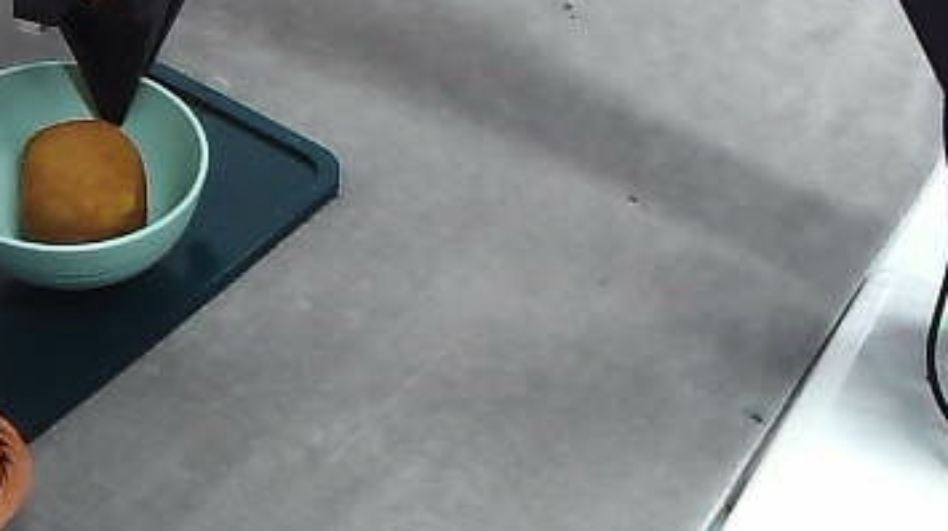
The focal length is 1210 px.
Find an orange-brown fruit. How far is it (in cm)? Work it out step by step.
Location: (84, 185)
Edges: (20, 182), (145, 182)
Span in the image = 145 − 20 = 125 px
Actual span ≈ 5.4 cm
Depth = focal length × actual span / span in the image = 1210 × 5.4 / 125 = 52.3 cm
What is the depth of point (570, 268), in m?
0.623
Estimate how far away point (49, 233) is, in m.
0.537
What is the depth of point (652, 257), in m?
0.637
